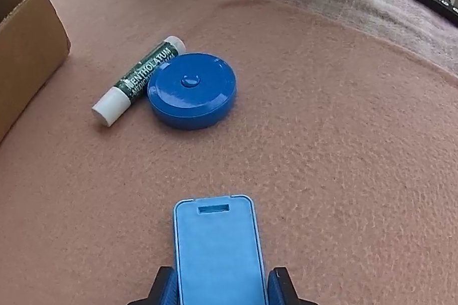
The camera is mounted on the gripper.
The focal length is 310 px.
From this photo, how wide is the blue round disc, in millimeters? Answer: Around 49 mm
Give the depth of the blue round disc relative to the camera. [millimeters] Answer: Around 160 mm
